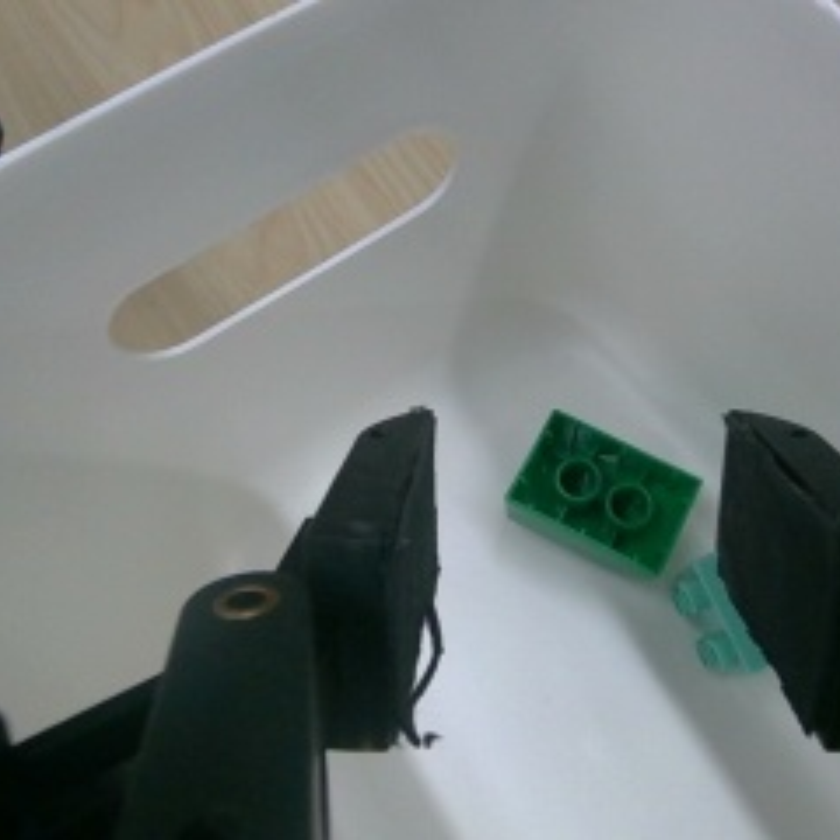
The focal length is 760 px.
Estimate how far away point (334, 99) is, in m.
0.142
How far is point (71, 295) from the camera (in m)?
0.141
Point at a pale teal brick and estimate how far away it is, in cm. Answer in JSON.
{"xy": [712, 617], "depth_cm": 21.3}
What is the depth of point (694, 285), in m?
0.201
